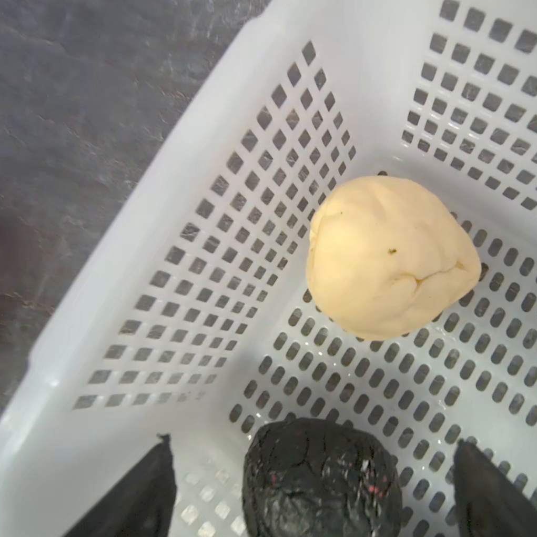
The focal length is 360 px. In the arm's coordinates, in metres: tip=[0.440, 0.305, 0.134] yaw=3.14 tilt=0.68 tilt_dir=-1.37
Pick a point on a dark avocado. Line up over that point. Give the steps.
Dark avocado: at (317, 495)
Going straight down, the gripper lands at: (340, 395)
Offset right in the image ≈ -0.005 m
Offset up in the image ≈ -0.028 m
Image right, in the arm's axes = (cos(yaw), sin(yaw)) = (cos(3.14), sin(3.14)) = (-1.000, 0.002)
Image up, in the arm's axes = (-sin(yaw), cos(yaw)) = (-0.002, -1.000)
Move = offset right × image right + offset up × image up = -0.005 × (-1.000, 0.002) + (-0.028) × (-0.002, -1.000) = (0.005, 0.028) m
Goal = tip + move = (0.440, 0.305) + (0.005, 0.028) = (0.445, 0.333) m
Length of the move = √(0.005² + 0.028²) = 0.028 m
Lined up already (within 0.02 m)? 0.028 ≥ 0.02, so no
